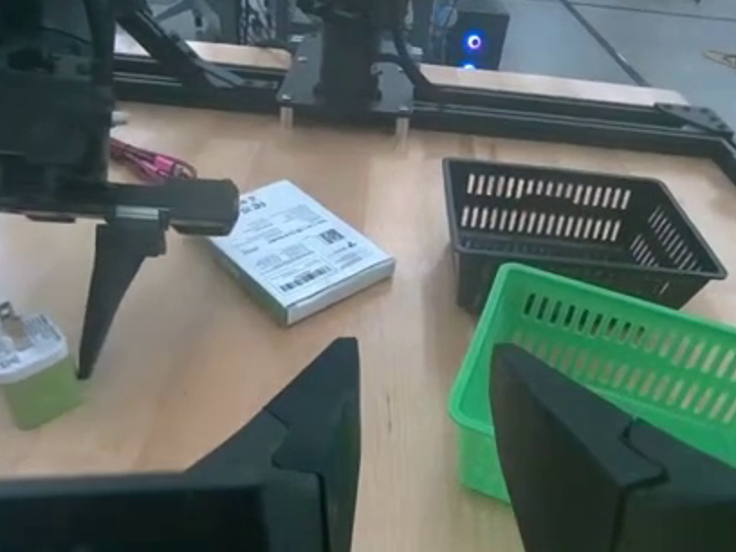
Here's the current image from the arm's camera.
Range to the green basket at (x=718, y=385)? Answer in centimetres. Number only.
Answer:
29.2
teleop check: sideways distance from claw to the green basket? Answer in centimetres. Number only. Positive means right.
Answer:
+15.8
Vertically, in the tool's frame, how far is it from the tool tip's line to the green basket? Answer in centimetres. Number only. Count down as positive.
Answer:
+9.4
